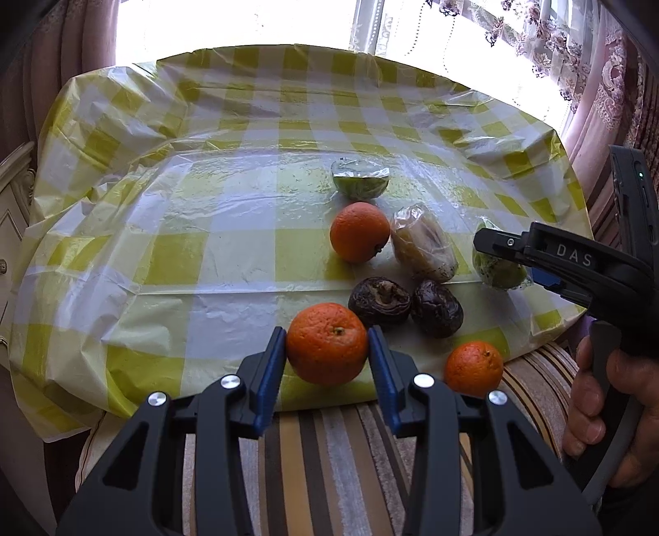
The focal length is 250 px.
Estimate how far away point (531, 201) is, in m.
0.37
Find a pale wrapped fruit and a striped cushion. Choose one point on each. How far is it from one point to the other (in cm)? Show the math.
Pale wrapped fruit: pixel (424, 243), depth ≈ 16.5 cm
Striped cushion: pixel (329, 453), depth ≈ 10.1 cm
Difference across the image ≈ 12.6 cm
Depth difference = 16.5 - 10.1 = 6.4 cm
Straight-line distance = sqrt(difference across the image^2 + depth difference^2) = sqrt(12.6^2 + 6.4^2) = 14.1 cm
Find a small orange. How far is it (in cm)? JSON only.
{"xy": [473, 367], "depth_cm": 11.6}
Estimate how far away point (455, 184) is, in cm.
32.6
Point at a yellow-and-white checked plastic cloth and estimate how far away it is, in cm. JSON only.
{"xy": [173, 256], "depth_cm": 17.3}
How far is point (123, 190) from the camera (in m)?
0.22
